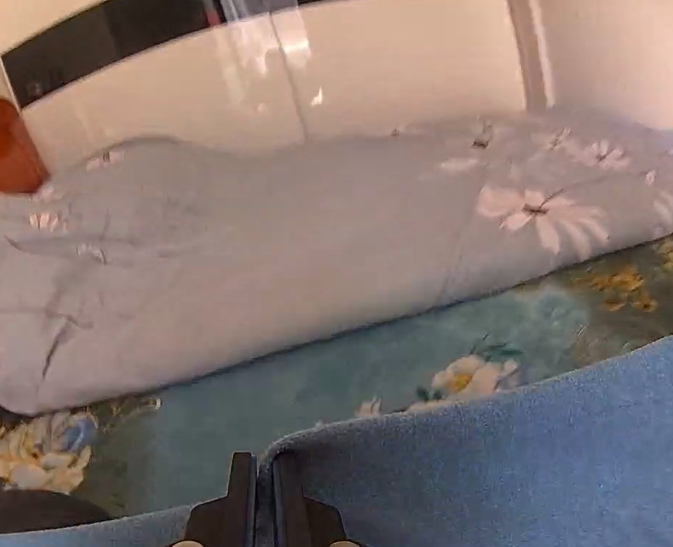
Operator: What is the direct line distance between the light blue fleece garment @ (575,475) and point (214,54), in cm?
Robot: 170.9 cm
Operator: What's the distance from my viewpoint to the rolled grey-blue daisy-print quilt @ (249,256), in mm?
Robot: 679 mm
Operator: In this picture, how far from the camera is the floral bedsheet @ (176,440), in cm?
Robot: 43.8 cm
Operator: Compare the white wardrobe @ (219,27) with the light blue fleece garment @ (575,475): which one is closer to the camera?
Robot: the light blue fleece garment
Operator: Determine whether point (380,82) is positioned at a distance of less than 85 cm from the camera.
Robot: nope
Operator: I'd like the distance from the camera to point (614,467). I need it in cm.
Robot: 13.4 cm
